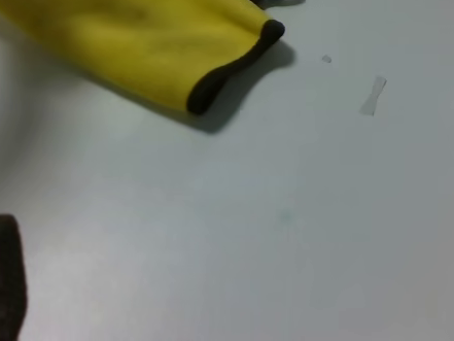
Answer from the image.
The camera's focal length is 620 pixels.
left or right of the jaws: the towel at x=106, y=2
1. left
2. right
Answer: 1.
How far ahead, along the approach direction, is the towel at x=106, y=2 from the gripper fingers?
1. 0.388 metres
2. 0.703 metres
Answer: 1.
